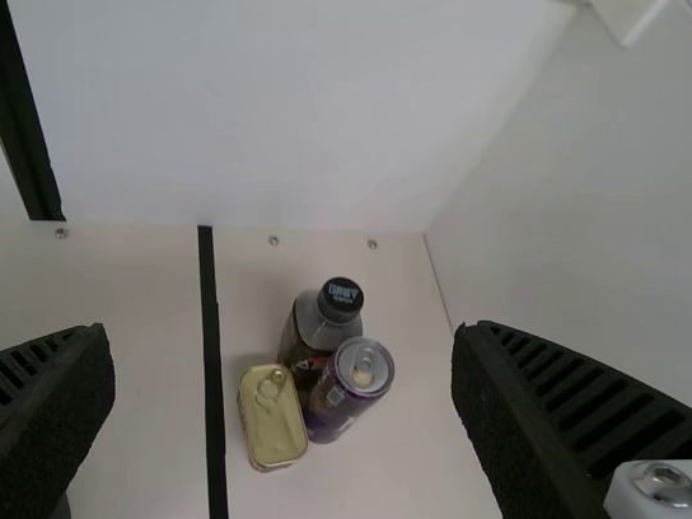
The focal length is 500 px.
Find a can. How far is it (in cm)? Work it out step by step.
Pixel: (271, 416)
Endpoints: (261, 366), (282, 467)
Apparent size = √((282 − 261)² + (467 − 366)²) = 103 px
Actual size ≈ 10.3 cm
Depth = focal length × actual size / apparent size = 500 × 10.3 / 103 = 50.0 cm
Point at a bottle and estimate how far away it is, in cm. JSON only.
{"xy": [325, 317], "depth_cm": 45.0}
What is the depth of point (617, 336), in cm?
42.1
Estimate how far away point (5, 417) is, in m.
0.079
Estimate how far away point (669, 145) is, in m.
0.372
